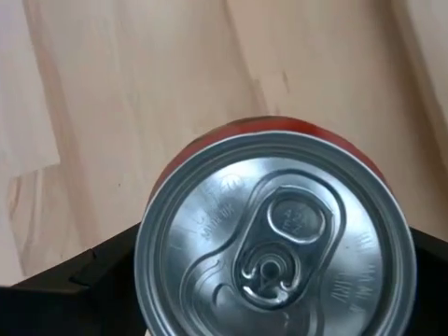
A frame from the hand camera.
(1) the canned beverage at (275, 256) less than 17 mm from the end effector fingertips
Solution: No
